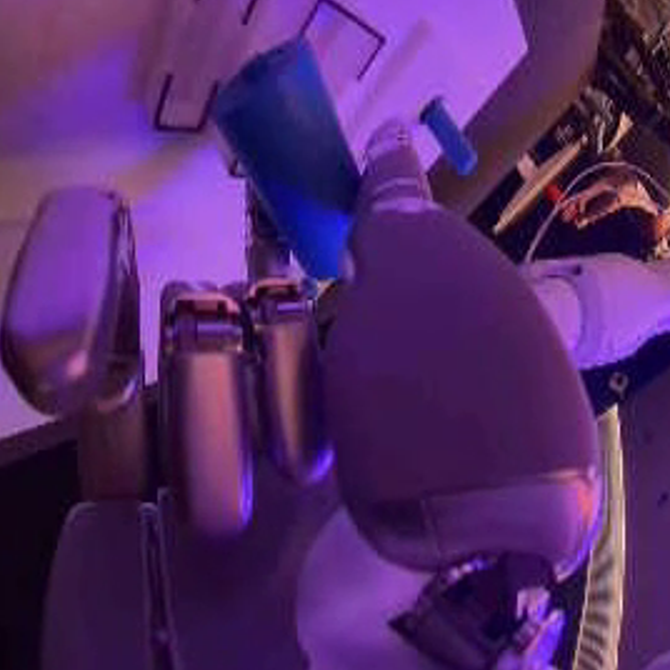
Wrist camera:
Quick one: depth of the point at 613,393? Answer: 224.6 centimetres.
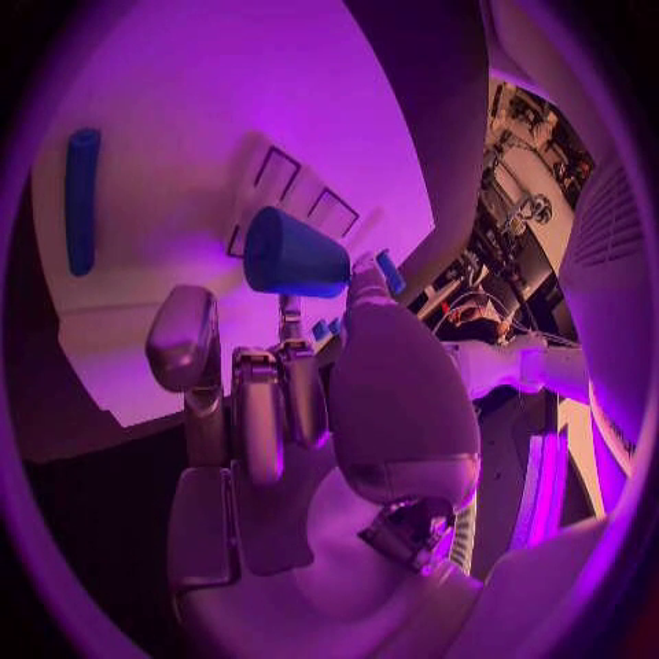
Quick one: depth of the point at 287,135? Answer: 7.4 centimetres.
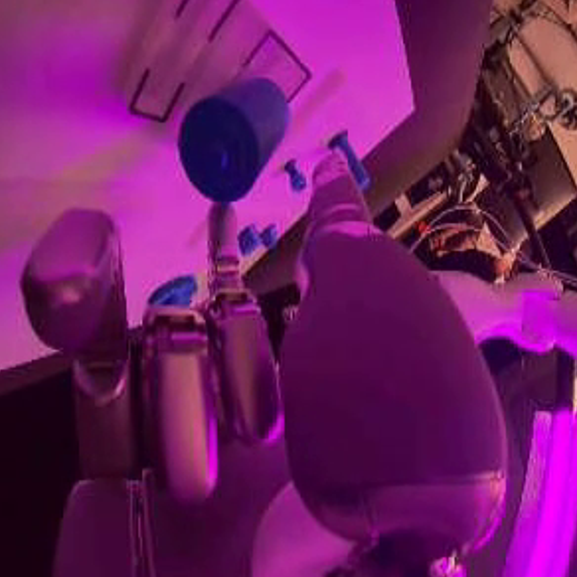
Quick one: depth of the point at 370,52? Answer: 15.7 centimetres.
